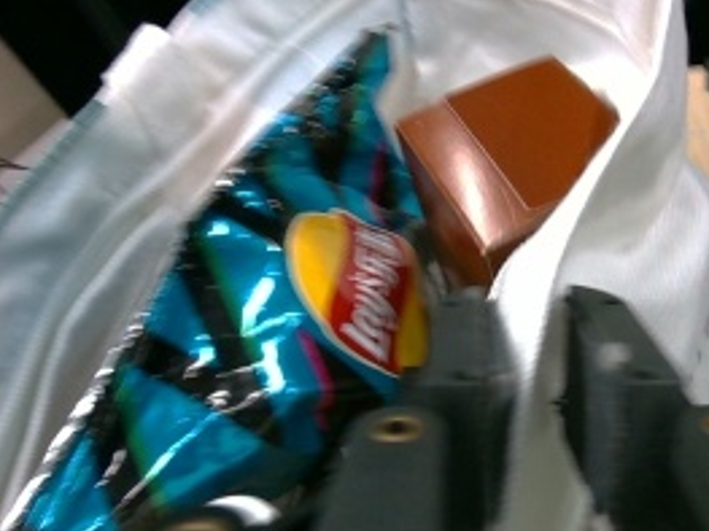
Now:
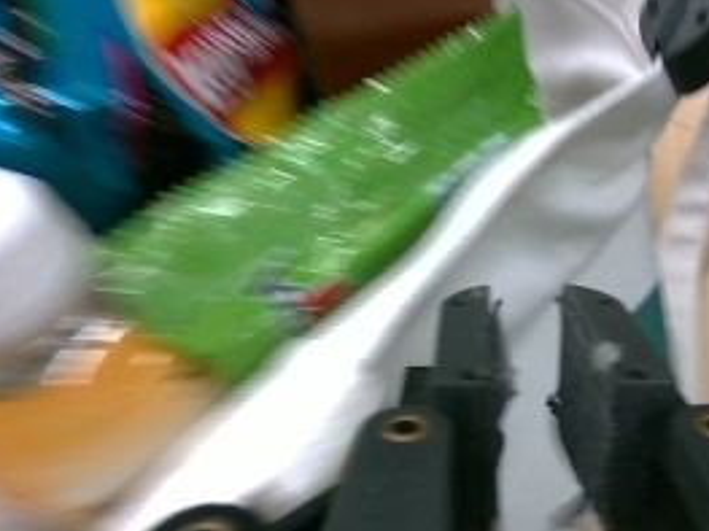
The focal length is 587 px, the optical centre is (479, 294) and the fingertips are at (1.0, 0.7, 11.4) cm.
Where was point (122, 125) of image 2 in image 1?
[323, 405]
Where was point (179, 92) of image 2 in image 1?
[356, 357]
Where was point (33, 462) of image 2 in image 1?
out of view
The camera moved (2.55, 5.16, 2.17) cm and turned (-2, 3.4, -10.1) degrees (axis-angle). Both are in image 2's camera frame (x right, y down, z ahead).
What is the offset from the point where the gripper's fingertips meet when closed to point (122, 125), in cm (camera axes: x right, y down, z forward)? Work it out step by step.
Match in image 1: (323, 405)
Lens distortion: small
With the camera's turn undone = (323, 405) rotated by (2, -3.4, 10.1) degrees = (271, 353)
Disparity in y = 353 − 125 = 228 px
Pixels from centre = 353 − 294 = 59 px
Depth = (focal length × move down − pixels from centre × move ahead) / disparity = (587 × 5.16 − 59 × 2.17) / 228 = (3028.92 − 128.03) / 228 = 2900.89 / 228 = 12.7 cm
Right of the camera = (x − centre x) × depth / focal length = (122 − 479) × 12.7 / 587 = -7.7 cm
Down from the camera = (y − centre y) × depth / focal length = (125 − 294) × 12.7 / 587 = -3.7 cm
From the fingertips = (right, down, depth) − fingertips = (-7.7, -3.7, 12.7) − (1.0, 0.7, 11.4) = (-8.7, -4.4, 1.3) cm
Is that point where the fingertips would close? no
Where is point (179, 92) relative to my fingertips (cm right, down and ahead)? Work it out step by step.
Match in image 1: (356, 357)
Lens distortion: small
With the camera's turn undone = (356, 357) rotated by (2, -3.4, 10.1) degrees = (312, 311)
Disparity in y = 311 − 92 = 219 px
Pixels from centre = 311 − 294 = 17 px
Depth = (focal length × move down − pixels from centre × move ahead) / disparity = (587 × 5.16 − 17 × 2.17) / 219 = (3028.92 − 36.89) / 219 = 2992.03 / 219 = 13.7 cm
Right of the camera = (x − centre x) × depth / focal length = (179 − 479) × 13.7 / 587 = -7.0 cm
Down from the camera = (y − centre y) × depth / focal length = (92 − 294) × 13.7 / 587 = -4.7 cm
From the fingertips = (right, down, depth) − fingertips = (-7.0, -4.7, 13.7) − (1.0, 0.7, 11.4) = (-8.0, -5.4, 2.3) cm
Is that point where the fingertips would close? no
